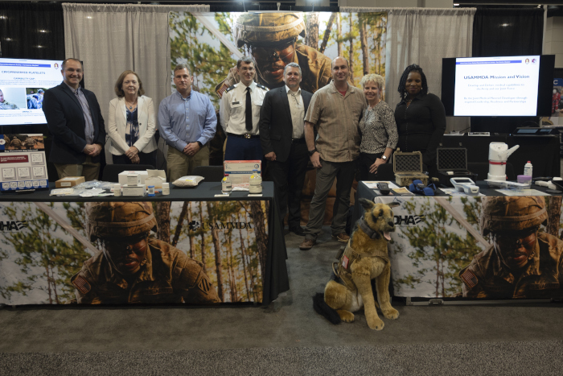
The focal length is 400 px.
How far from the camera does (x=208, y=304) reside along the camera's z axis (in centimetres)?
258

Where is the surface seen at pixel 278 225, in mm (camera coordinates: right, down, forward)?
(-17, 230, 2463)

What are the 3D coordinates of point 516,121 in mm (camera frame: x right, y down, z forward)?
(3007, -843, 5164)

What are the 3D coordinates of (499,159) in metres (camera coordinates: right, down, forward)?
(1.43, -0.18, 2.65)

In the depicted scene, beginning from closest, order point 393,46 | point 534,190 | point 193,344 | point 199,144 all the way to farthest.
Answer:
point 193,344 → point 534,190 → point 199,144 → point 393,46

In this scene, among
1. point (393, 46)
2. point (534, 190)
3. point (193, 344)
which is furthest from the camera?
point (393, 46)

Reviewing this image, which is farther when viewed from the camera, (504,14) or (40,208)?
(504,14)

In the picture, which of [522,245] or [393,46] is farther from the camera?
[393,46]

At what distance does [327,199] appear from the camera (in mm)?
4465

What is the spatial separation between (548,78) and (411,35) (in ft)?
5.26

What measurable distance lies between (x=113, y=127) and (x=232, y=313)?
7.75ft

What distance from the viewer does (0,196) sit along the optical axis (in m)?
2.48

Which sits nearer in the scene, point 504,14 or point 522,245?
point 522,245

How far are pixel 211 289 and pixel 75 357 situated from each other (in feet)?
2.63

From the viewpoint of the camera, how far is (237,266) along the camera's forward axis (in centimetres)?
248

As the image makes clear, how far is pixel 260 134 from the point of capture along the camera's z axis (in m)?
3.91

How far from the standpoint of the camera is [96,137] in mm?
3885

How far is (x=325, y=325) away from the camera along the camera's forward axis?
2.31 m

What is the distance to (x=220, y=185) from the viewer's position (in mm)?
2879

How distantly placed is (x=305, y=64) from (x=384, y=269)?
3019mm

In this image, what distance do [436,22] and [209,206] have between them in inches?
152

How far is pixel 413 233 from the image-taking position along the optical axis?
2.44m

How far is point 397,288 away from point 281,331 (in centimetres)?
78
